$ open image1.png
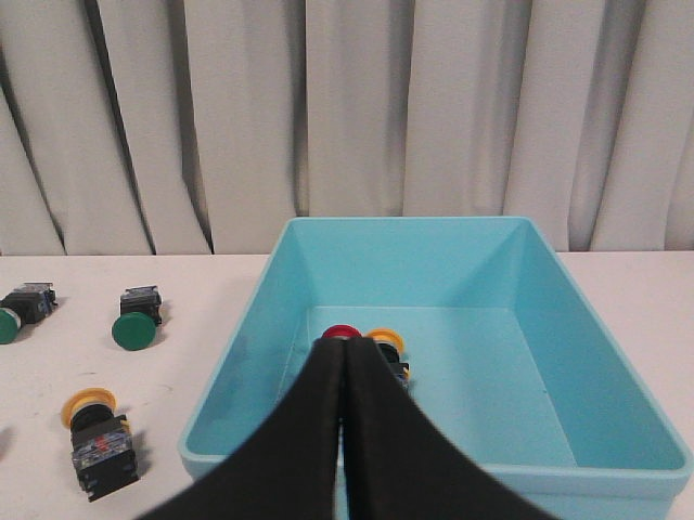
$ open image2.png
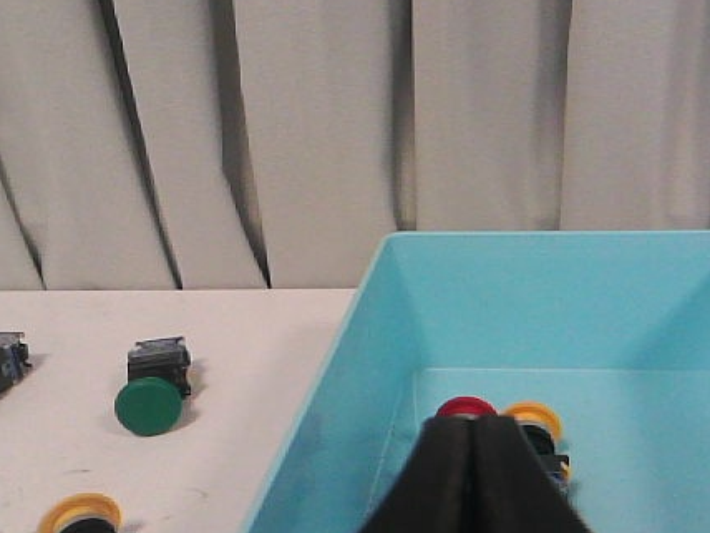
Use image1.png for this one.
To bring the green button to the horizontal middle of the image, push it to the right.
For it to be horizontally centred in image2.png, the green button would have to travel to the right.
